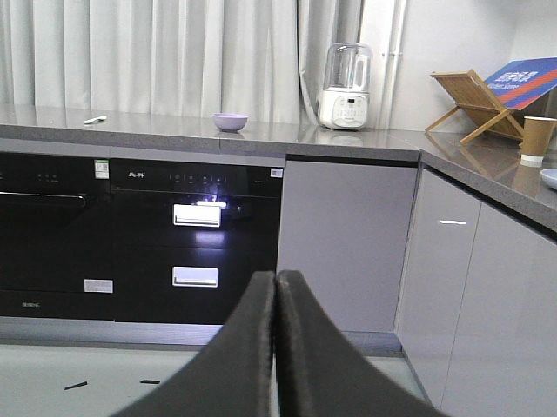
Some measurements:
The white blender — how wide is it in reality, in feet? about 0.6 feet
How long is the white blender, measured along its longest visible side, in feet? about 1.1 feet
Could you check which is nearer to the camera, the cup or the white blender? the cup
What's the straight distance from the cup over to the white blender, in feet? about 2.5 feet
